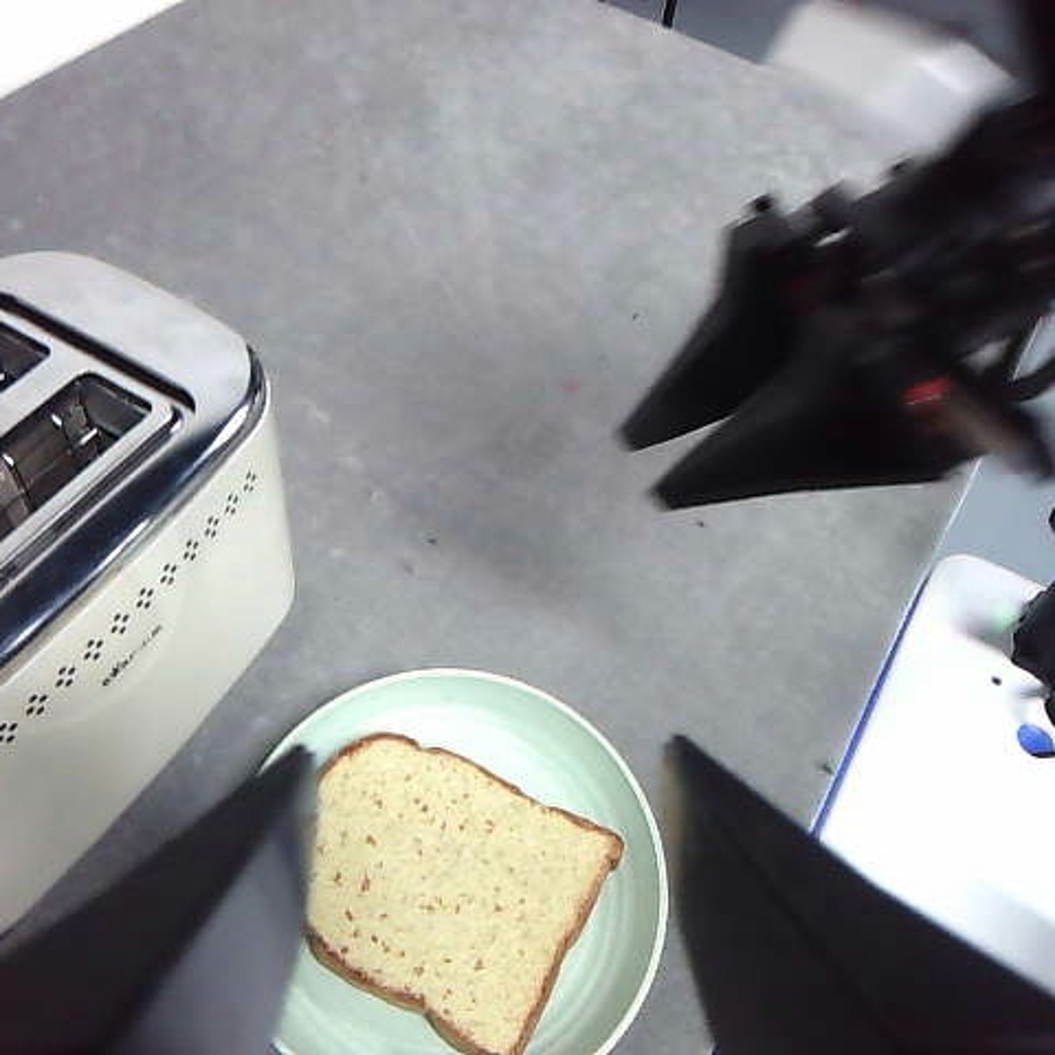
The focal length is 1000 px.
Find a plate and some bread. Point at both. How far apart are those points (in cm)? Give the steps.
Plate: pixel (502, 724), depth ≈ 52.6 cm
Bread: pixel (453, 884), depth ≈ 45.4 cm
Offset across the image ≈ 6.3 cm
Depth offset = 52.6 - 45.4 = 7.2 cm
Distance = √(offset across the image² + depth offset²) = √(6.3² + 7.2²) = 9.6 cm
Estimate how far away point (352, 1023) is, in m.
0.429
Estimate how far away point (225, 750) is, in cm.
50.9
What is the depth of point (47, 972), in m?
0.075
